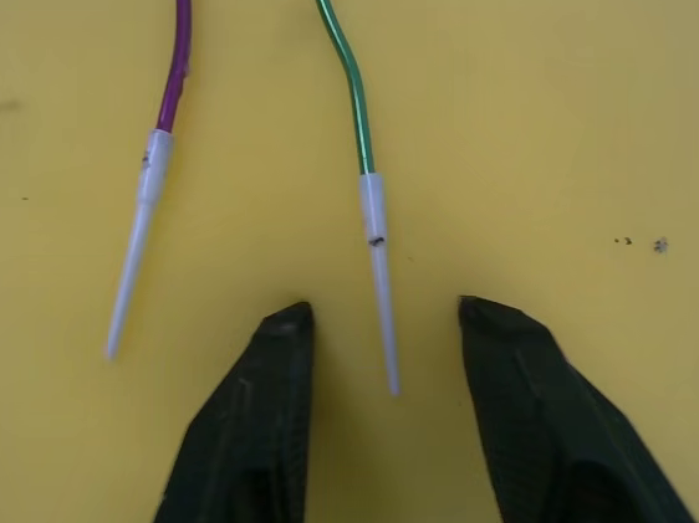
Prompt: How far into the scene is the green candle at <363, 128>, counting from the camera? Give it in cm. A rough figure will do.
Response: 10

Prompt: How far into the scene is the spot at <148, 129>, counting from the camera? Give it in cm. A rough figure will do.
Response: 10

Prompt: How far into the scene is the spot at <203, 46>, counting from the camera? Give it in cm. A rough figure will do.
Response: 10

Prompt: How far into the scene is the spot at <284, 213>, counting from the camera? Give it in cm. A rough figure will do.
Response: 10

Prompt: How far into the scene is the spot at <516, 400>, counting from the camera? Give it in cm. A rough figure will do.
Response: 7

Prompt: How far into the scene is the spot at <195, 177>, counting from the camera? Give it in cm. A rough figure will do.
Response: 10

